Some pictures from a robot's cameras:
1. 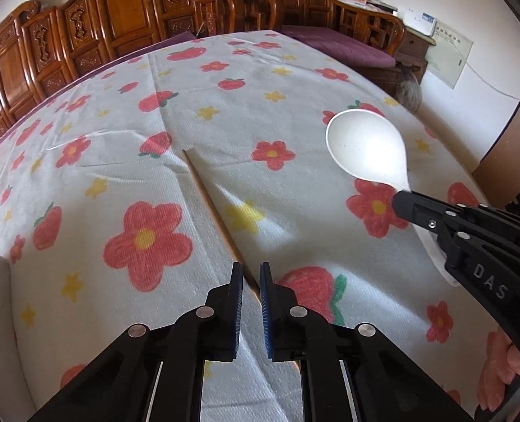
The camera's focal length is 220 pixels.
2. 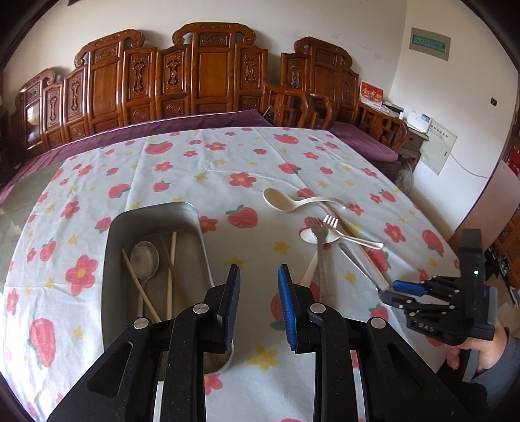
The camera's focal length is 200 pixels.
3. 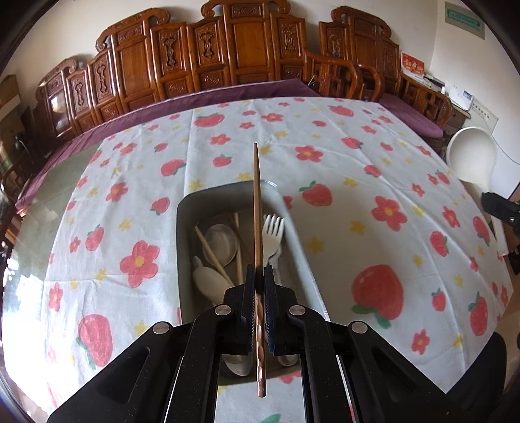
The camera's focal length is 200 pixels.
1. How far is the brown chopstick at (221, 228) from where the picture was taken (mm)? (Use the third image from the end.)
About 146 millimeters
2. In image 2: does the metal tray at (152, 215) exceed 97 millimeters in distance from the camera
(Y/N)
Y
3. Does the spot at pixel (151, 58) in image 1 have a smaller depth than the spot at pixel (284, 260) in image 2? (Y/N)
N
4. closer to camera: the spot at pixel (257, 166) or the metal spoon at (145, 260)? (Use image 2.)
The metal spoon at (145, 260)
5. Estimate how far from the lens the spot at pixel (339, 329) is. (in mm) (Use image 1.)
About 72 millimeters
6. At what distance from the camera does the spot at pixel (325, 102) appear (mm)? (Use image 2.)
About 759 millimeters
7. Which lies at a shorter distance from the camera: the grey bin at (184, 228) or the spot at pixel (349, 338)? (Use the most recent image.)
The spot at pixel (349, 338)
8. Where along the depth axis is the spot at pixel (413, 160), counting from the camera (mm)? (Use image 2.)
About 1342 millimeters
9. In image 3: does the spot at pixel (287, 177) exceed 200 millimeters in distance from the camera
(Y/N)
Y
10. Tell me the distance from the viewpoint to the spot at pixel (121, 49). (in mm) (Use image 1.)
About 675 millimeters
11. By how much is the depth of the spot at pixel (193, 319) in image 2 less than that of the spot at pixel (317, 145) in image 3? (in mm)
305 millimeters
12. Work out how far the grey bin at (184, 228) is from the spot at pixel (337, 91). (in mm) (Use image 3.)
About 892 millimeters
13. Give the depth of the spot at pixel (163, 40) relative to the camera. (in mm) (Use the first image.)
About 744 millimeters
